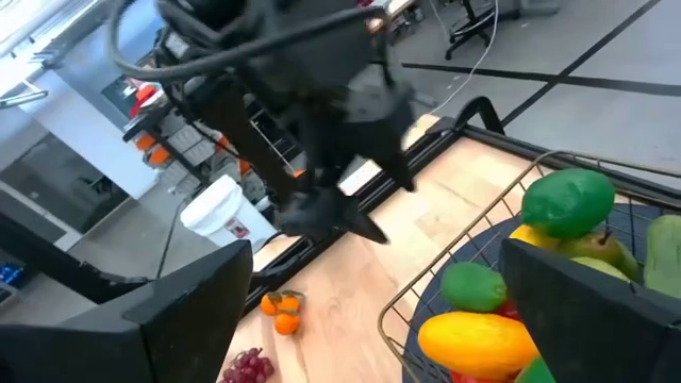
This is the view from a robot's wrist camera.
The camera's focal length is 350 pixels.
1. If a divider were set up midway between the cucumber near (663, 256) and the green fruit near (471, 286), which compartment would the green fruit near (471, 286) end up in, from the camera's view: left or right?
left
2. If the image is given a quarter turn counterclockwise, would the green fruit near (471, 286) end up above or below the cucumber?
below
